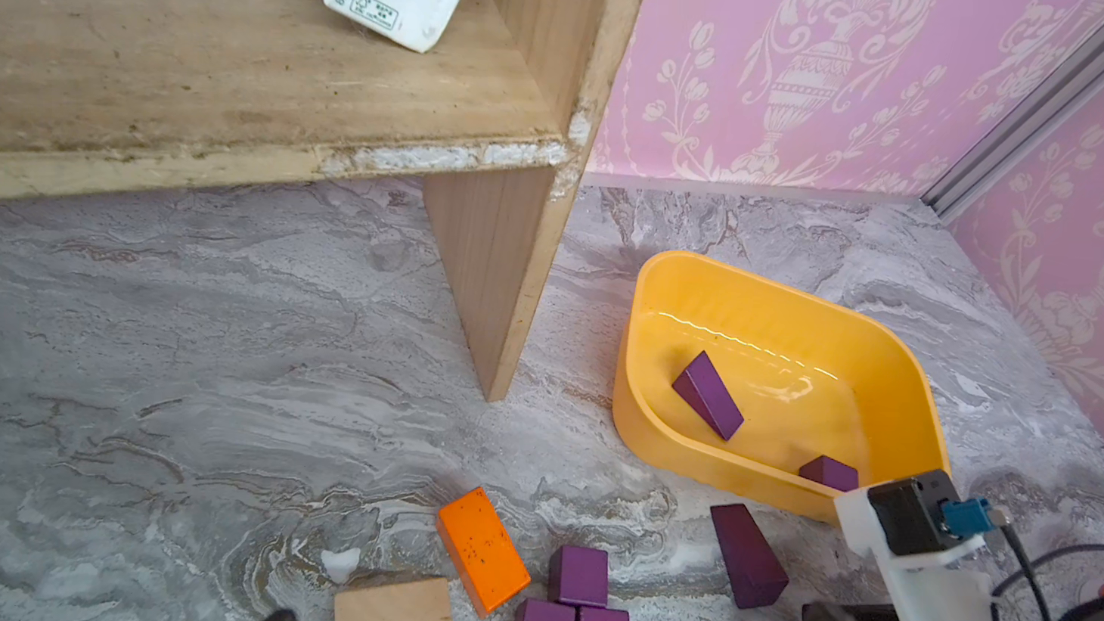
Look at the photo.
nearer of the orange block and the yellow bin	the orange block
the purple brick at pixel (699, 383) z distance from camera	40.1 cm
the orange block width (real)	3.2 cm
